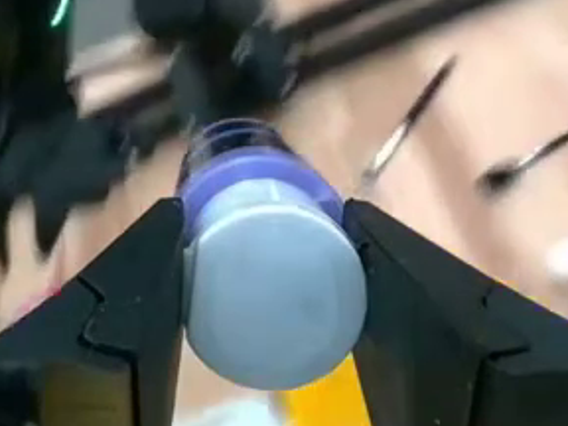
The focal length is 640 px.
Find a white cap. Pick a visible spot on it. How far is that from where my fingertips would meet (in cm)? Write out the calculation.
Where the fingertips would meet: at (265, 227), depth ≈ 10.9 cm
White cap: at (275, 294), depth ≈ 8.9 cm
Forward = object depth − fingertip depth = 8.9 − 10.9 = -2.0 cm
Right of the fingertips ≈ -0.1 cm
Down from the fingertips ≈ 0.6 cm
Straight-line distance = √(forward² + right² + down²) = √((-2.0)² + (-0.1)² + 0.6²) = 2.1 cm
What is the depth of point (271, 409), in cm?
40.9
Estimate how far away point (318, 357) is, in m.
0.090
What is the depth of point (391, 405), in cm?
8.0
